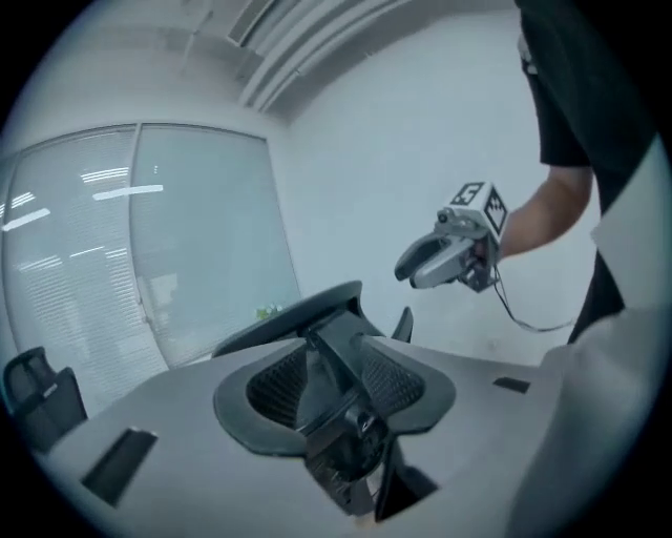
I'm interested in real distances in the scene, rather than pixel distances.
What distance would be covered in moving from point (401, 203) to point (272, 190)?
1.014 metres

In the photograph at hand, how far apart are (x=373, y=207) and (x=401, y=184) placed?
236 millimetres

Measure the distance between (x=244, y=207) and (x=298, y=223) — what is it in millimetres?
489

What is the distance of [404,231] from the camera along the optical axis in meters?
0.927

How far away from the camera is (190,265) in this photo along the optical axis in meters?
0.731

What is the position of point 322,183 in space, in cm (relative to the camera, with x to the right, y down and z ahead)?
(-11.0, -69.1, 119.5)

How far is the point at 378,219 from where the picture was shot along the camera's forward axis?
3.294 feet

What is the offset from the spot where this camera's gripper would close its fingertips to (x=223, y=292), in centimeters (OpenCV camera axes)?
(-72.0, 10.1, 75.8)

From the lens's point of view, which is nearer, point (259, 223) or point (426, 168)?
point (426, 168)

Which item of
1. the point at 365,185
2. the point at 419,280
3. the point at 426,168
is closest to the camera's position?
the point at 419,280

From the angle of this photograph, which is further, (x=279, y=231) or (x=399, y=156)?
(x=279, y=231)

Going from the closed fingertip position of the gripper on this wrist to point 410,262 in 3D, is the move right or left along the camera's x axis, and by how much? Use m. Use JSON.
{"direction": "right", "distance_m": 0.119}

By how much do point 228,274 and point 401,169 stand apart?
1.287 m

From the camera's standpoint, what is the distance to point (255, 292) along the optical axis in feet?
3.385

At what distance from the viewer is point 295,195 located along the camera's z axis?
1.372m

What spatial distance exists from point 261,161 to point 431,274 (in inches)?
59.67

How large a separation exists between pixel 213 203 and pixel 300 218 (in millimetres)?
714

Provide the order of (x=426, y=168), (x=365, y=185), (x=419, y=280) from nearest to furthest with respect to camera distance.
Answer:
(x=419, y=280) → (x=426, y=168) → (x=365, y=185)

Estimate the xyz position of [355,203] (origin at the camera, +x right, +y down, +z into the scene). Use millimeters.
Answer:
(135, -462, 1074)

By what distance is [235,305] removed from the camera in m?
0.918

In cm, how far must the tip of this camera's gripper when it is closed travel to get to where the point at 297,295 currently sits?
123.7

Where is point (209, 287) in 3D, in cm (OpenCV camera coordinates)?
(-76.9, 11.6, 80.7)

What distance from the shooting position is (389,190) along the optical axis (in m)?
0.931

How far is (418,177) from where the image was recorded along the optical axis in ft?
2.668

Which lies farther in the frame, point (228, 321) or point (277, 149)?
point (277, 149)

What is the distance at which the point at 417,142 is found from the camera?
0.759 m

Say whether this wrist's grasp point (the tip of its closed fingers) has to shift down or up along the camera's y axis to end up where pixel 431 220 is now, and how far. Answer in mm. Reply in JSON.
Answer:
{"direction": "up", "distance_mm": 336}
